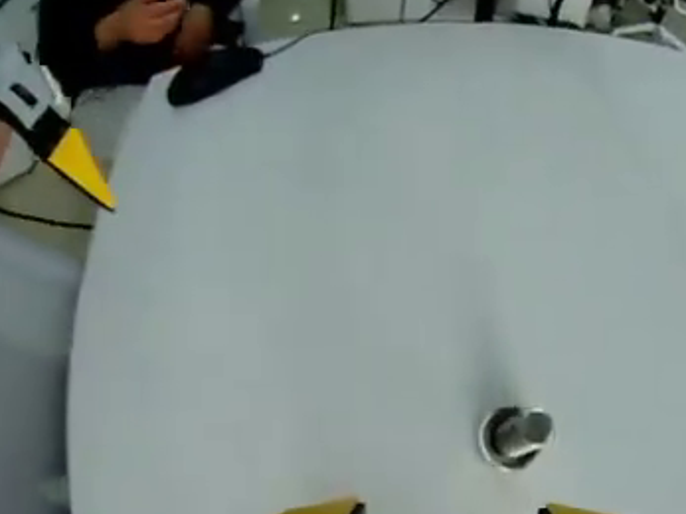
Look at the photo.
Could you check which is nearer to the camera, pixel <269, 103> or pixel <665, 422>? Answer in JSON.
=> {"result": "pixel <665, 422>"}
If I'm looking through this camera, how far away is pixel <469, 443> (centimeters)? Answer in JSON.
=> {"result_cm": 21.2}
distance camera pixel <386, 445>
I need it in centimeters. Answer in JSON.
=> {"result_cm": 21.8}
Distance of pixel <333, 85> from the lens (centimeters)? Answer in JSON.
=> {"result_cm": 38.9}
